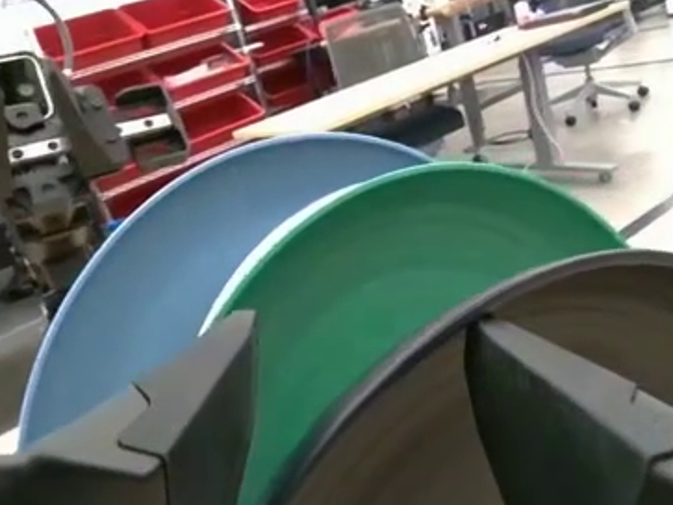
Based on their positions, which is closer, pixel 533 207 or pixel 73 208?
pixel 533 207

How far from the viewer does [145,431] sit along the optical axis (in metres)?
0.061

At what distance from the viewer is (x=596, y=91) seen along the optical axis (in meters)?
3.753

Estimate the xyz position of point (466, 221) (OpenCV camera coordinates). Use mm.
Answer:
(50, -12, 233)

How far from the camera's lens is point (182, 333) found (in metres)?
0.229

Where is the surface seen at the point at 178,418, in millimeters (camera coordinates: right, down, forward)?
(-17, 18, 64)

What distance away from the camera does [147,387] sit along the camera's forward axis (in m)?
0.070

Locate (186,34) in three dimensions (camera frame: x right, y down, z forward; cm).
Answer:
(-87.6, -126.9, 337.2)

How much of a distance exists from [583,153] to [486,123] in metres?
0.613

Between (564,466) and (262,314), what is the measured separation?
135 millimetres

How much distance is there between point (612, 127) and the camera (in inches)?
137.31

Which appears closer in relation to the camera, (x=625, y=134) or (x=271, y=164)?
(x=271, y=164)

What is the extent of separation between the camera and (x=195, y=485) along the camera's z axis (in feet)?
0.213

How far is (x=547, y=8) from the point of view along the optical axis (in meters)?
3.238

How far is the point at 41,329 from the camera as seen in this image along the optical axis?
214.3 cm

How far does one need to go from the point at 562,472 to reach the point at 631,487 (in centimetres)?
1.3

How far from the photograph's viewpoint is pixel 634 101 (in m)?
3.658

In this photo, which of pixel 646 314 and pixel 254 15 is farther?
pixel 254 15

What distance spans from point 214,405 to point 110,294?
0.541 ft

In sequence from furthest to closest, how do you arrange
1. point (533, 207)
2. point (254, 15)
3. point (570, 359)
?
point (254, 15) > point (533, 207) > point (570, 359)

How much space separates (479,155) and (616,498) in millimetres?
3495

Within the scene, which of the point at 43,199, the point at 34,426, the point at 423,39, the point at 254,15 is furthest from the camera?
the point at 254,15

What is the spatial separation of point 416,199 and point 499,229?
1.63 inches
